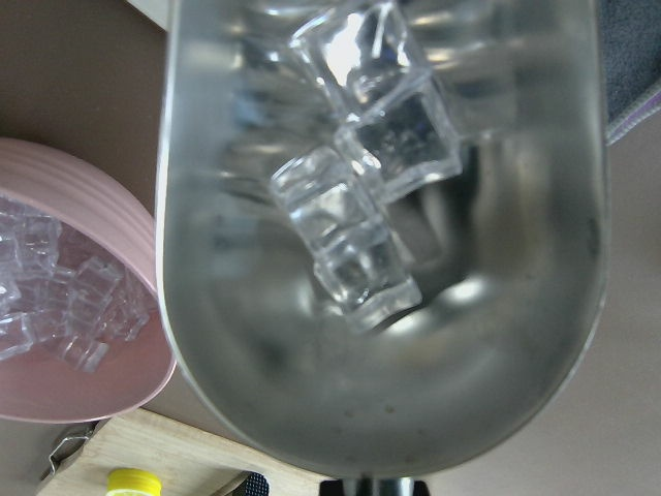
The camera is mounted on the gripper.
Please compute the straight-line distance between the surface at (42, 276) and the surface at (319, 424). Tell me briefly.
Estimated: 24.9 centimeters.
how far away is the surface at (7, 120) from the camera in this shot
Tell me briefly.
The camera is 28.6 centimeters from the surface at (7, 120).
Tell which is farther away: the surface at (436, 351) or the surface at (42, 276). Tell me briefly.
It would be the surface at (42, 276).
For this image, is the camera closer to the surface at (646, 202) or not, when compared with the surface at (216, 308)? (Y/N)
N
Find the depth of the surface at (319, 424). Tell me briefly.
Approximately 14.4 centimeters.
Compute the depth of the surface at (239, 222) in camera coordinates. Tell me briefly.
Somewhere near 20.9 centimeters.
